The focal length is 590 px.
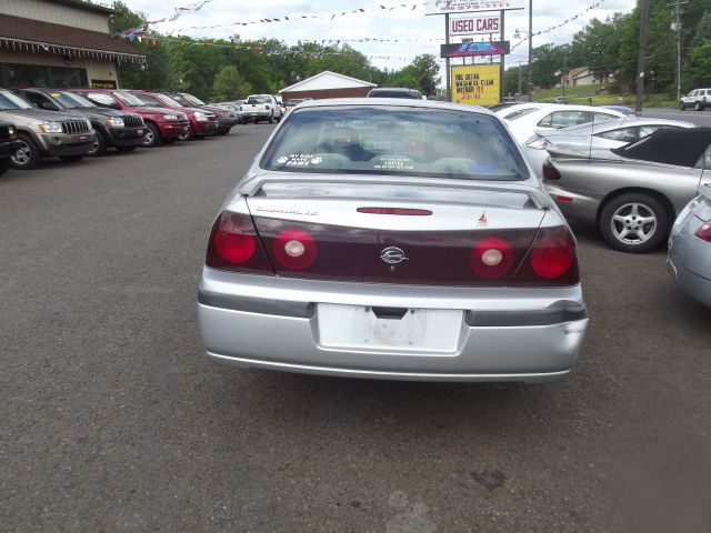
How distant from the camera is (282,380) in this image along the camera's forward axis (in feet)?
11.2

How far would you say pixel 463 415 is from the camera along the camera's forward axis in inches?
121

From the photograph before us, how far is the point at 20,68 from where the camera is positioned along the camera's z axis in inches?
900

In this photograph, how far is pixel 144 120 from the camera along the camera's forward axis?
1811cm

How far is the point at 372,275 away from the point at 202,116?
20.1 meters

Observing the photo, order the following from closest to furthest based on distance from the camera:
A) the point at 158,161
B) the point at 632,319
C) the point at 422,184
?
the point at 422,184, the point at 632,319, the point at 158,161

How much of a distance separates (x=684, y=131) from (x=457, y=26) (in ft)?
71.0

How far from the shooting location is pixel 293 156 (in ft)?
11.2

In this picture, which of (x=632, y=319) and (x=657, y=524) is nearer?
(x=657, y=524)

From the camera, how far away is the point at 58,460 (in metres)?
2.63

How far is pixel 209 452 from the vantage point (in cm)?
271

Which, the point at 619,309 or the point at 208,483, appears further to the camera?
the point at 619,309

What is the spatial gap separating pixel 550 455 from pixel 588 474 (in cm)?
19

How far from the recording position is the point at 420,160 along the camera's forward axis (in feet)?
11.0

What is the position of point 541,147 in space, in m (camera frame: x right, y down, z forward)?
(2.78, -1.79, 8.90)

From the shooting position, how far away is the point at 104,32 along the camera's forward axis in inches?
1129

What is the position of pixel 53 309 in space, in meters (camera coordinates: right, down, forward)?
(-2.25, 0.32, 4.44)

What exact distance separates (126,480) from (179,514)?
36 centimetres

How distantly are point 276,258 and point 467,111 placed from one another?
1806mm

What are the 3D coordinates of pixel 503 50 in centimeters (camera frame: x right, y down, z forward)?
(585, -852, 2347)

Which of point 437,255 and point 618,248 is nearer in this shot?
point 437,255

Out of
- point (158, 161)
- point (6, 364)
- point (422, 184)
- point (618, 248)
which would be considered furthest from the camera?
point (158, 161)

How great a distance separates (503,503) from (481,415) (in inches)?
27.9
